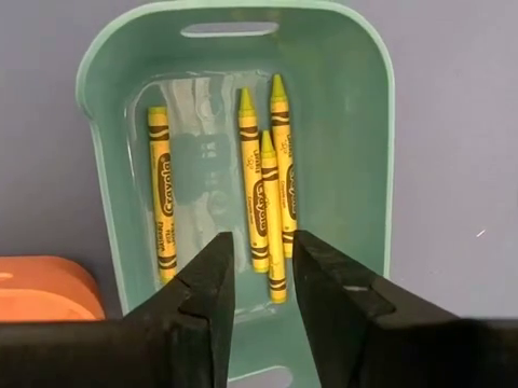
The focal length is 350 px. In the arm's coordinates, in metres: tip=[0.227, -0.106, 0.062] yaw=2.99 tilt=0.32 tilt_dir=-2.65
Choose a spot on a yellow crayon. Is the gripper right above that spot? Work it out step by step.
Yellow crayon: at (268, 155)
Where the gripper would land: (215, 211)
Gap right in the image ≈ 0.024 m
Gap up in the image ≈ 0.027 m
Image right, in the arm's axes = (cos(yaw), sin(yaw)) = (cos(2.99), sin(2.99)) = (-0.989, 0.151)
Image up, in the arm's axes = (-sin(yaw), cos(yaw)) = (-0.151, -0.989)
Move = gap right × image right + gap up × image up = 0.024 × (-0.989, 0.151) + 0.027 × (-0.151, -0.989) = (-0.028, -0.023) m
Target = tip + move = (0.227, -0.106) + (-0.028, -0.023) = (0.199, -0.129) m
Length of the move = √((-0.028)² + (-0.023)²) = 0.036 m
Lined up (within 0.02 m)? 0.036 ≥ 0.02, so no
